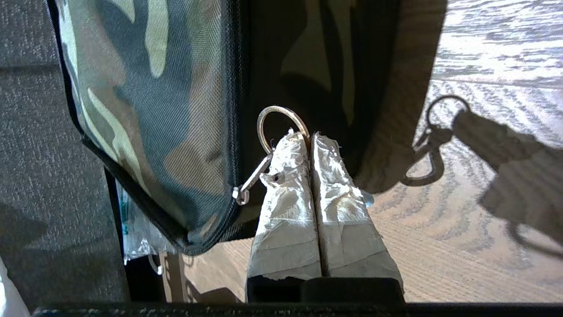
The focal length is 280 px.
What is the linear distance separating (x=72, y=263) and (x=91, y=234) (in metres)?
0.080

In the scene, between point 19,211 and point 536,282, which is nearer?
point 536,282

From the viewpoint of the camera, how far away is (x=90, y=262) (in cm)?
72.5

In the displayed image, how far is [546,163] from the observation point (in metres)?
0.180

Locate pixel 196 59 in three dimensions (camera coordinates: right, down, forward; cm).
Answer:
(-4.4, -5.2, 14.4)

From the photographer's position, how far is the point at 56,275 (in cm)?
68.0

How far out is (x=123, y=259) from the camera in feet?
2.597

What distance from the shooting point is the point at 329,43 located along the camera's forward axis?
176mm

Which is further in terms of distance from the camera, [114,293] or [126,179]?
[114,293]

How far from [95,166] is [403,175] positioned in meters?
0.699

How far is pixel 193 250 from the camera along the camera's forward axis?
18.0 centimetres

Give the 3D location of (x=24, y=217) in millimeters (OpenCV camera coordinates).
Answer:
(-554, 119, 607)

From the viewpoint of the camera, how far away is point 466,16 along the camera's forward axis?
0.193m

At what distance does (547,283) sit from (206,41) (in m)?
0.267

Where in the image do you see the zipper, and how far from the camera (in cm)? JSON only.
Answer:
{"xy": [235, 110], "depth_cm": 14.0}

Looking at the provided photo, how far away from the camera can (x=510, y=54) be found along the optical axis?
7.12 inches

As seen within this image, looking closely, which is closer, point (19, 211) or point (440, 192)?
point (440, 192)

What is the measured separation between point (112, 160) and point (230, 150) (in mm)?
190
